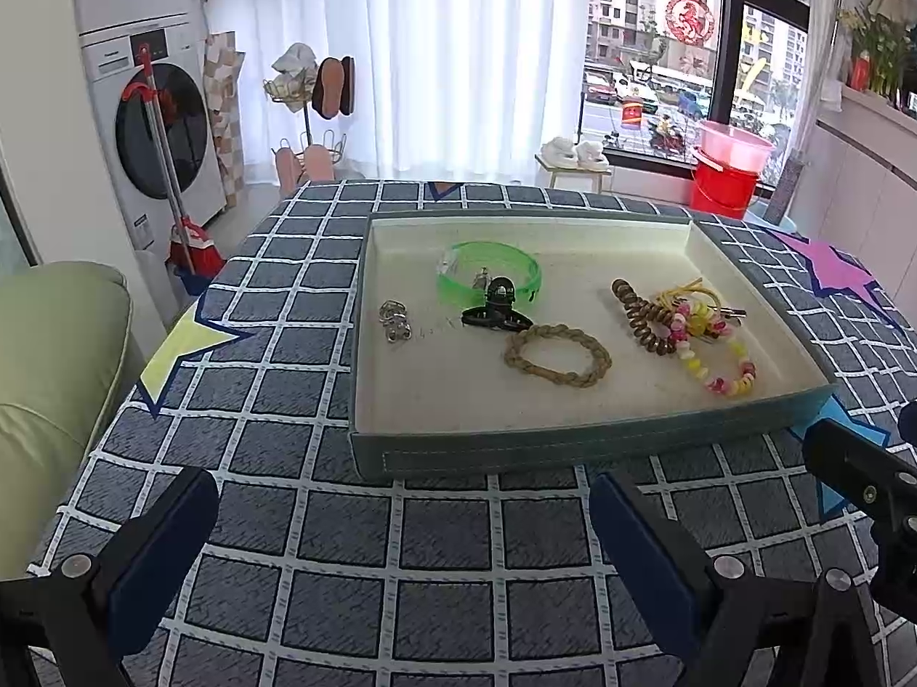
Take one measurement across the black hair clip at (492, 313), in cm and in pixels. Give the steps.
Real span ~ 3.1 cm
Opposite edges: (469, 325), (514, 302)
Span in pixels = sqrt((514 - 469)**2 + (325 - 302)**2) = 51 px
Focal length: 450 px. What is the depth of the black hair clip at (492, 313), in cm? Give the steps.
Depth = focal length * real span / span in pixels = 450 * 3.1 / 51 = 27.4 cm
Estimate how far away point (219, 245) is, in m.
1.56
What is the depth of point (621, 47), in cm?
144.3
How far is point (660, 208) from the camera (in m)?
0.42
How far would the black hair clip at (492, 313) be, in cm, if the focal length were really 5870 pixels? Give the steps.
Depth = focal length * real span / span in pixels = 5870 * 3.1 / 51 = 356.8 cm
